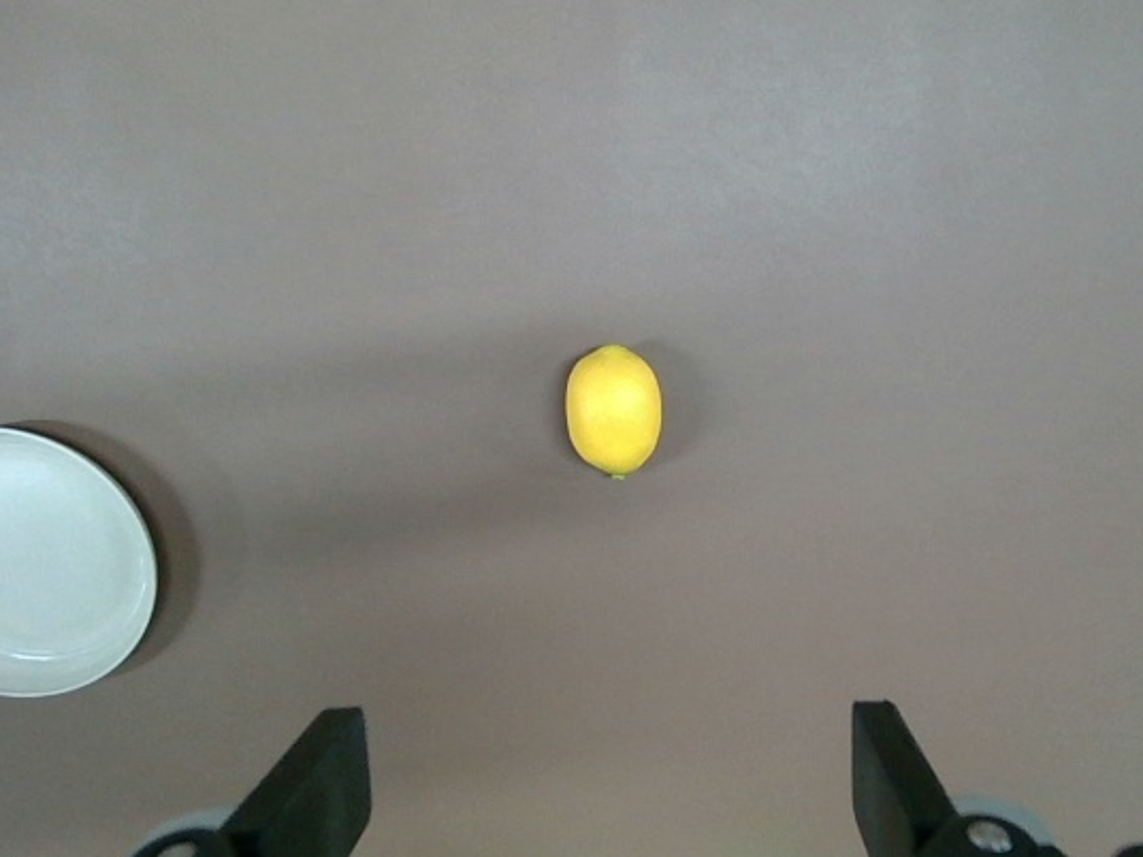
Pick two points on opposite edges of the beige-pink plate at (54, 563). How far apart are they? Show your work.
Real size ≈ 18.0 cm
Edges: (68, 446), (68, 689)
Size in the image = 689 - 446 = 243 px
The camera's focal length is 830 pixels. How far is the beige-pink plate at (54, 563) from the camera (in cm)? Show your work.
Depth = focal length × real size / size in the image = 830 × 18.0 / 243 = 61.5 cm
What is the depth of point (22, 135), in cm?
53.3
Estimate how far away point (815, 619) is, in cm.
63.0
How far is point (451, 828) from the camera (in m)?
0.66
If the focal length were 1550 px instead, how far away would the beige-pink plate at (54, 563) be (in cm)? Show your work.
Depth = focal length × real size / size in the image = 1550 × 18.0 / 243 = 114.8 cm
